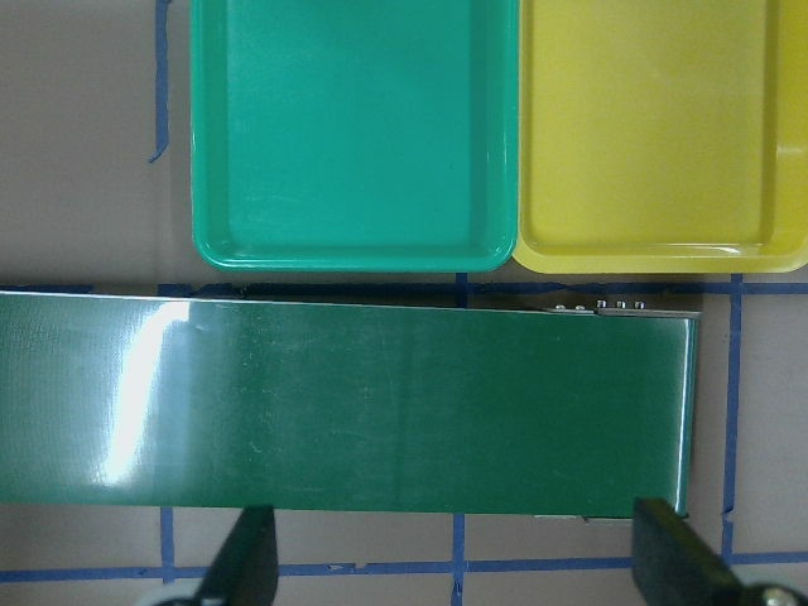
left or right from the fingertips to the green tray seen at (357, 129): Left.
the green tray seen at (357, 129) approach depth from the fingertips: 33.4 cm.
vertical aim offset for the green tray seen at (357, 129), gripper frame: 16.2 cm up.
